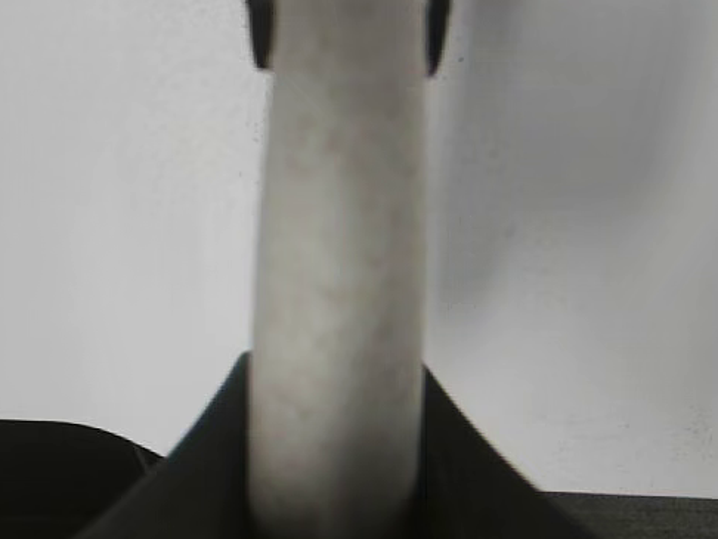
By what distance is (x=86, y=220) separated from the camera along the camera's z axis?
0.221 m

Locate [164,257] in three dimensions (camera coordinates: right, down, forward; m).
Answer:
(-0.062, -0.004, 0.228)

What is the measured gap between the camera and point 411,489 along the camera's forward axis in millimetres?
91

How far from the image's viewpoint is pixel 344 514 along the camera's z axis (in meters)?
0.087

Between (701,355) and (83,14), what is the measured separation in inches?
8.55

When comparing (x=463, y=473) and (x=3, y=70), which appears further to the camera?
(x=3, y=70)

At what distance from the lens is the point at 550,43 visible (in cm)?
19.1

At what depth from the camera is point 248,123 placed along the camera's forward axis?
0.667 feet

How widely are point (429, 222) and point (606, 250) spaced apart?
5.5 cm

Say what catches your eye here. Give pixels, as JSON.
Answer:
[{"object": "knife handle", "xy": [343, 270]}]

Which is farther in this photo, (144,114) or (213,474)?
(144,114)

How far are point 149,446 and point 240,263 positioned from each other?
9.2 centimetres

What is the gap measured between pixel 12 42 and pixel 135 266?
74mm

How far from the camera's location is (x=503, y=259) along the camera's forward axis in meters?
0.227

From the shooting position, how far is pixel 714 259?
22.7cm

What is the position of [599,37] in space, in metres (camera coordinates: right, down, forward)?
(0.062, -0.060, 0.190)

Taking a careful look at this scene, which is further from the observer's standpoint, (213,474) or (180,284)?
(180,284)

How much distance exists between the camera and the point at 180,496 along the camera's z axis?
0.079 m
